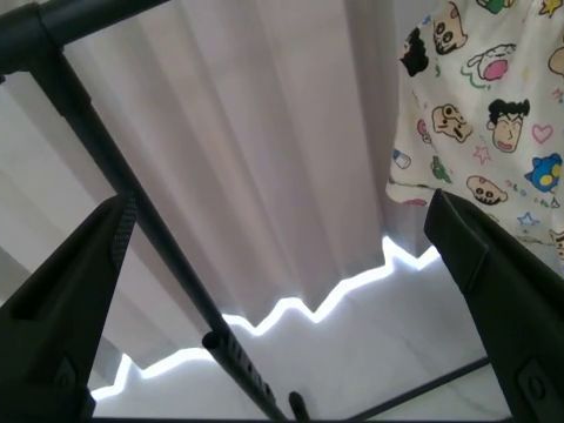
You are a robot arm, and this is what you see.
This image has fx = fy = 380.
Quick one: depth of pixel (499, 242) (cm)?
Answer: 19.2cm
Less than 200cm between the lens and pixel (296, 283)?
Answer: Yes
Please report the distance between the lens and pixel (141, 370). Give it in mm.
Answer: 1210mm
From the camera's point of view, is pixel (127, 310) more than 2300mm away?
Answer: No
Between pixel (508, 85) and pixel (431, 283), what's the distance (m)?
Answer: 0.921m
